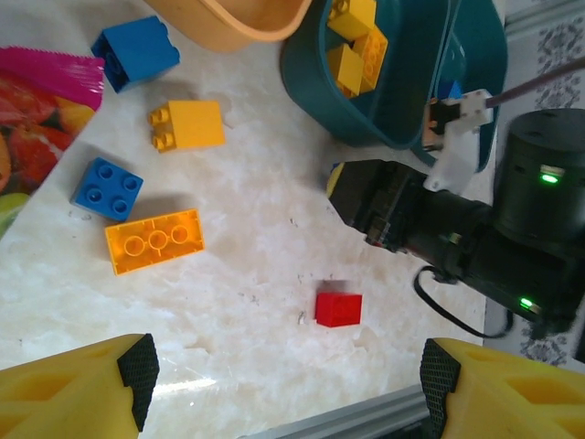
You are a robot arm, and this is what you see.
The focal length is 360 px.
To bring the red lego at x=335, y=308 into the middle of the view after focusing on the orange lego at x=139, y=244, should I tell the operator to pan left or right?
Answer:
right
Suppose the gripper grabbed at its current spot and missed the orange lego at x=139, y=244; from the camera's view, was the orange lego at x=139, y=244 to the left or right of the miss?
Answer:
left
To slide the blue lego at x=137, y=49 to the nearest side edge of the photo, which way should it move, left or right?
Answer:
left
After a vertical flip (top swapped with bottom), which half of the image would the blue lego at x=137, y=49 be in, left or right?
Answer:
left
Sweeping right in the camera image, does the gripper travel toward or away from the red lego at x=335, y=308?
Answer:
toward
